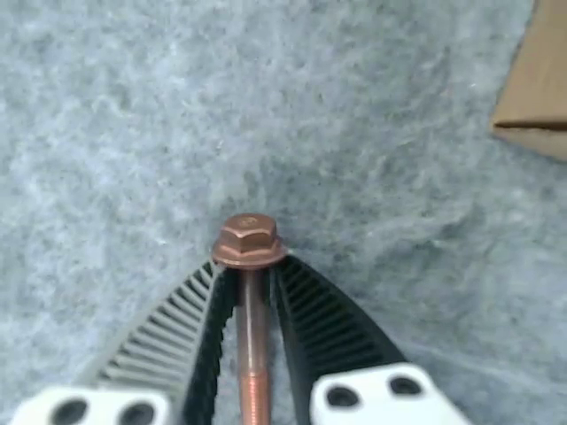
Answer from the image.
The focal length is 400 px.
The photo places the copper bolt at 249,242 at a depth of 0.110 m.
The z-distance from the camera to the spot at pixel 431,217 is 0.134 m.
From the lens, the spot at pixel 109,232 is about 0.133 m away.
